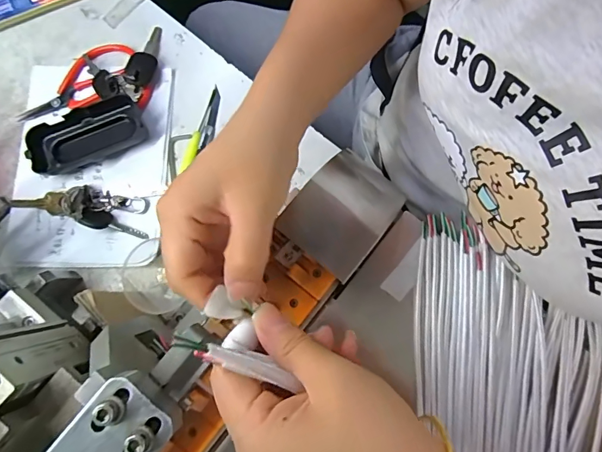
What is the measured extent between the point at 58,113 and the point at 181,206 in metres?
0.32

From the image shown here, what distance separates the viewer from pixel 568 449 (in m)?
0.28

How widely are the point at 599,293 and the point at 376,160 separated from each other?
0.865 feet

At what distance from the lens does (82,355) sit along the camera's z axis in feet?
0.99

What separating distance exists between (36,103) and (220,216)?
1.152ft

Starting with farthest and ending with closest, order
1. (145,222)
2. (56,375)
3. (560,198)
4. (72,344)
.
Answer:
(145,222)
(72,344)
(56,375)
(560,198)

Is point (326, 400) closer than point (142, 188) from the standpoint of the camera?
Yes

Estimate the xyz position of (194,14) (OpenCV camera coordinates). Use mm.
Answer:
(-156, -313, 599)

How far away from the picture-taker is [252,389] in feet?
0.66

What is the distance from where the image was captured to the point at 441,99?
0.23 metres

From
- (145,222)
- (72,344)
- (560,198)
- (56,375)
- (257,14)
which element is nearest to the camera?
(560,198)

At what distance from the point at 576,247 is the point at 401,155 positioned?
19.9cm

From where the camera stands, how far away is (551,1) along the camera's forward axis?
158 millimetres

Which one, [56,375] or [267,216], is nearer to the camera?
[267,216]

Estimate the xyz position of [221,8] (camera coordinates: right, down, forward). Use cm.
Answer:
(-11.7, -32.4, 60.0)

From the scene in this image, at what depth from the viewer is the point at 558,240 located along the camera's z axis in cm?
20.2

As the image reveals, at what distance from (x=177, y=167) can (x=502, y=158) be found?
1.068ft

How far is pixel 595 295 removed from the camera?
205 mm

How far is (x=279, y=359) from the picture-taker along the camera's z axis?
0.698ft

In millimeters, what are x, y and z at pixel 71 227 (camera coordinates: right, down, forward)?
(-229, 0, 433)

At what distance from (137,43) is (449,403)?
18.34 inches

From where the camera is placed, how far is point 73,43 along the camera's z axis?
459 mm

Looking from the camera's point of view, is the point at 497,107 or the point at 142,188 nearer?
the point at 497,107
